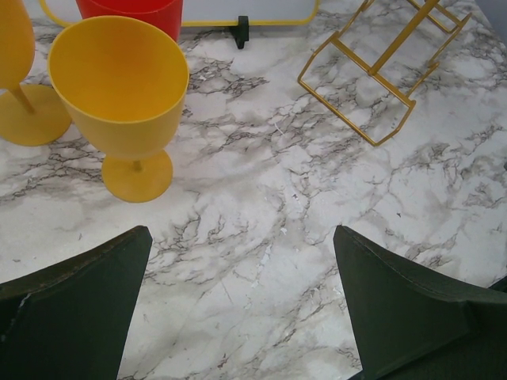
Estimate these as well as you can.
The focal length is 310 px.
Is the yellow goblet at (119,87) left or right of the robot hand?
Answer:
That's left.
Depth to the yellow goblet at (119,87), please.
Answer:
Around 250 mm.
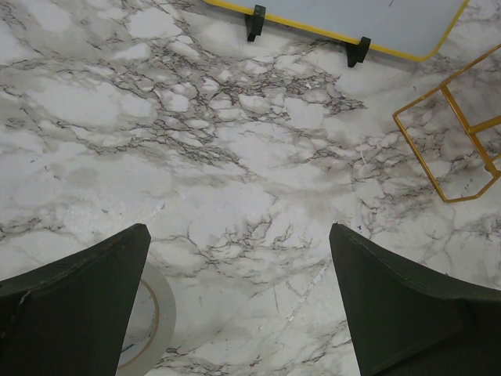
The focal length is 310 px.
Depth to the marble at (239,244), please.
Answer:
Around 337 mm.
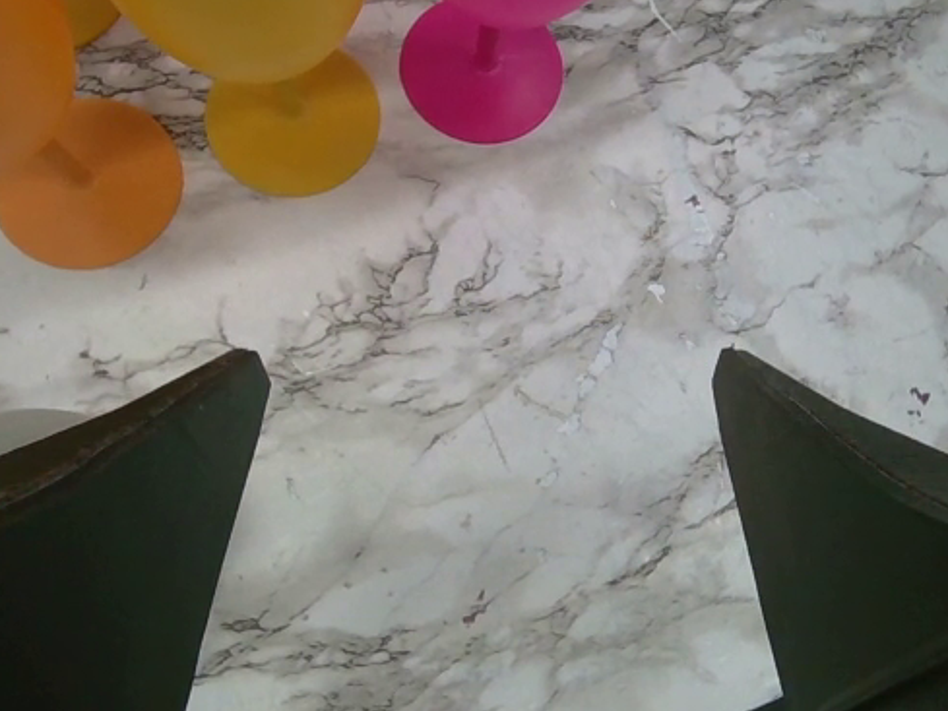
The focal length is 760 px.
Depth to the marble at (483,363), please.
Answer:
Around 323 mm.
